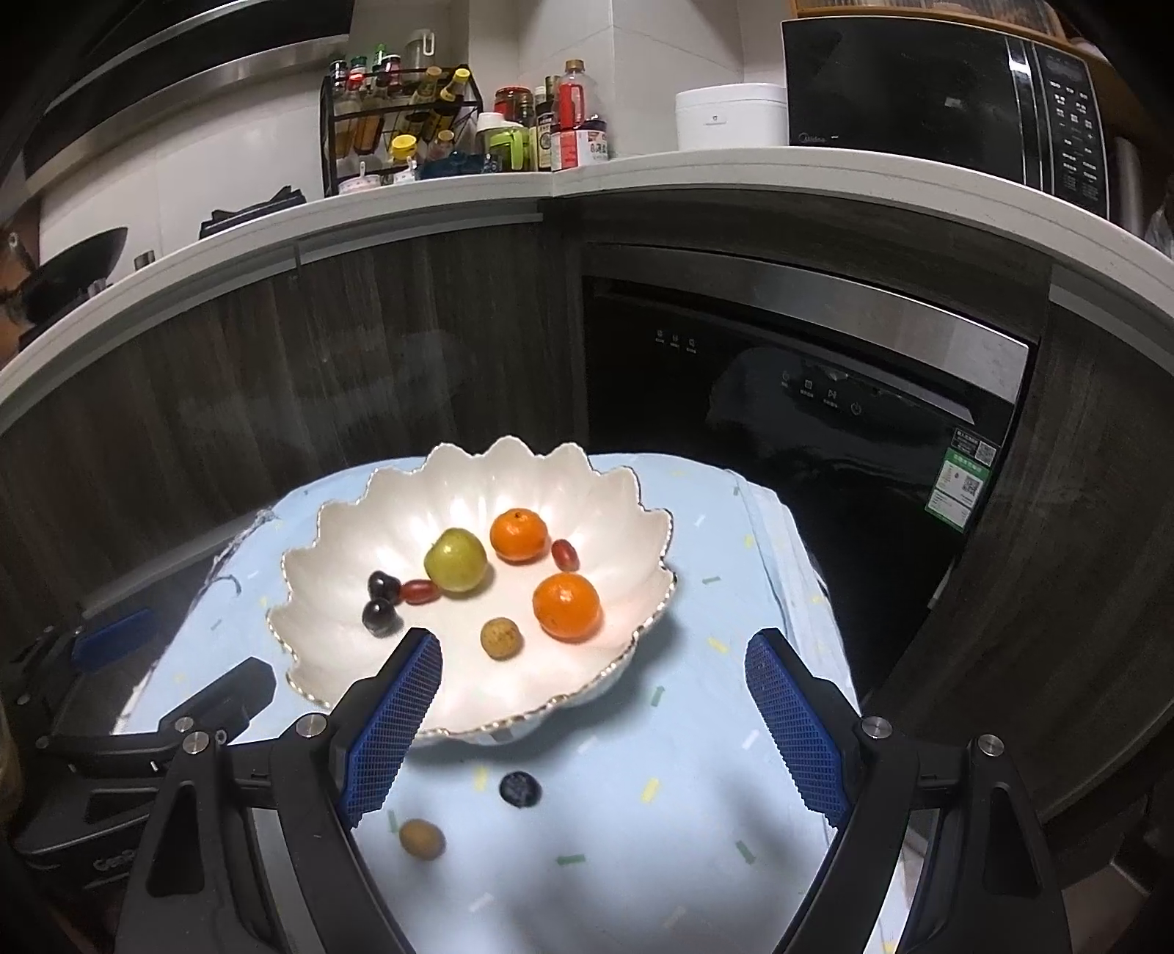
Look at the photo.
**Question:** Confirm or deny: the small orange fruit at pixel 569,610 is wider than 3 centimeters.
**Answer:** Yes

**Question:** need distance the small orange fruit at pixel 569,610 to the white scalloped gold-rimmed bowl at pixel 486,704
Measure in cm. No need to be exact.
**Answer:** Approximately 8 centimeters

